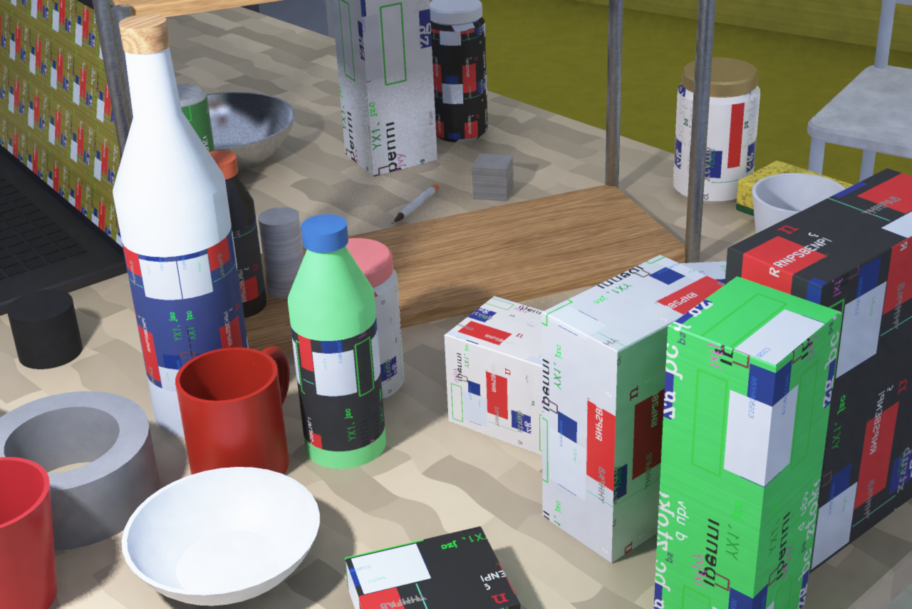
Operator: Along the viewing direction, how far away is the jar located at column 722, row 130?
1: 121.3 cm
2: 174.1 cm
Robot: 1
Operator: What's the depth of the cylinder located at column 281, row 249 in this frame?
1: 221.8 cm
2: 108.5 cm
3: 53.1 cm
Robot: 2
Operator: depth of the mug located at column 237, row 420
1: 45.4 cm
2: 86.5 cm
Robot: 2
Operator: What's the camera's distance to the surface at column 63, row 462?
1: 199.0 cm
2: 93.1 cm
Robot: 2
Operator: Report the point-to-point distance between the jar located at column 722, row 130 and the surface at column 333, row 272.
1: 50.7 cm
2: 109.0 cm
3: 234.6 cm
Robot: 1
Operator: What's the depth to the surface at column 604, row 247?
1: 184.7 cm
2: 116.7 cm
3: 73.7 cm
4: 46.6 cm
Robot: 2
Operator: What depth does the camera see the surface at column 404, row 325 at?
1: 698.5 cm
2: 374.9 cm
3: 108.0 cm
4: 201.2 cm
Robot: 3
